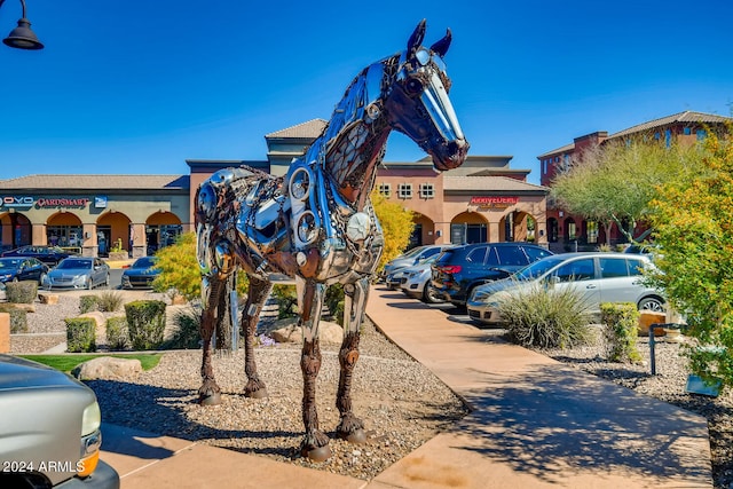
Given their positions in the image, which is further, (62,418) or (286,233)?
(286,233)

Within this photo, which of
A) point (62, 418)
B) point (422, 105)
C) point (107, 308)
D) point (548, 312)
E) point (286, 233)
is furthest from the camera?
point (107, 308)

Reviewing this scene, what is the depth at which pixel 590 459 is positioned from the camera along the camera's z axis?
13.8 feet

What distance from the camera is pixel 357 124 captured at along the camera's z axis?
401 cm

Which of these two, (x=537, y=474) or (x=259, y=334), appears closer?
(x=537, y=474)

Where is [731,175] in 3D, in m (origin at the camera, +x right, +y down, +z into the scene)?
(3.24, -0.61, 4.71)

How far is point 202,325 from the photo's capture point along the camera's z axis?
5.93 meters

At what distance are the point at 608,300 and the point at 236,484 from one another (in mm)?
9677

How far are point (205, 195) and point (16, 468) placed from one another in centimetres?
409

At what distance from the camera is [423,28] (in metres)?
3.71

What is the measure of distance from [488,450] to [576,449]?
2.44 feet

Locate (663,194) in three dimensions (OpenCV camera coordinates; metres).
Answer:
(3.02, -0.51, 5.39)

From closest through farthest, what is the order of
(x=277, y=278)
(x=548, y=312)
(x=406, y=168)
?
(x=277, y=278) → (x=548, y=312) → (x=406, y=168)

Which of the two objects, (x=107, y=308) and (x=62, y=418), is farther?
(x=107, y=308)

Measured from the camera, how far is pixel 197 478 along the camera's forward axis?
3.85m

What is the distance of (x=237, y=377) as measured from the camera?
6996mm

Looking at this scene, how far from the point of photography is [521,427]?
4957mm

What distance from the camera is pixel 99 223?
4772 centimetres

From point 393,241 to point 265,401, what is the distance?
38.3 ft

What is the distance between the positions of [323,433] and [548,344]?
587 centimetres

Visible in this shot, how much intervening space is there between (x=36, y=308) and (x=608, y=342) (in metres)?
16.7

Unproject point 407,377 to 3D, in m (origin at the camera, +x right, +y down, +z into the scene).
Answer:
(0.54, 1.78, 7.09)

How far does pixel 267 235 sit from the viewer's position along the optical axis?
4695 millimetres
